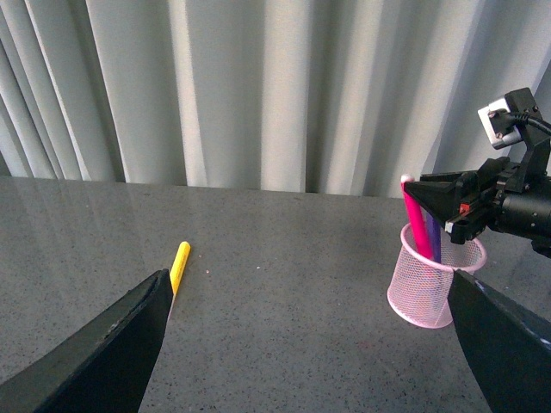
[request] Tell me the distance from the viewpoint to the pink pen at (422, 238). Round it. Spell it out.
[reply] fifteen inches
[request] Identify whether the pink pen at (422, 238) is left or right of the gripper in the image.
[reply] right
